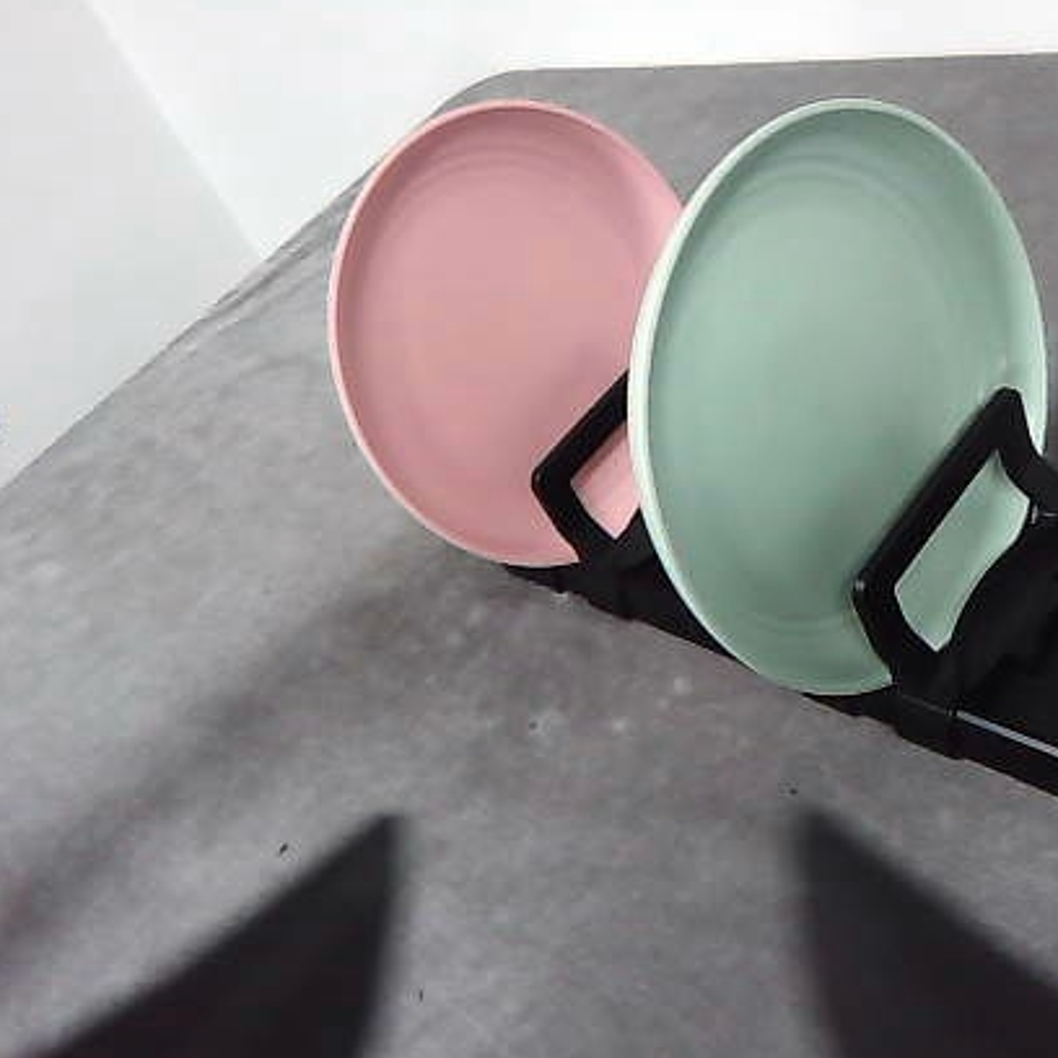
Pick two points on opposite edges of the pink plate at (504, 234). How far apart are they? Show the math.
Actual size ≈ 19.0 cm
Edges: (421, 518), (546, 104)
Size in pixels = sqrt((546 - 421)^2 + (518 - 104)^2) = 432 px
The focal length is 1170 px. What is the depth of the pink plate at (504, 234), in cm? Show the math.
Depth = focal length * actual size / size in pixels = 1170 * 19.0 / 432 = 51.5 cm
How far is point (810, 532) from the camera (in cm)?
41.9
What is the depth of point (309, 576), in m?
0.641
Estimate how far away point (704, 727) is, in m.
0.467
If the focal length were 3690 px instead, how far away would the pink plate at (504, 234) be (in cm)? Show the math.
Depth = focal length * actual size / size in pixels = 3690 * 19.0 / 432 = 162.3 cm
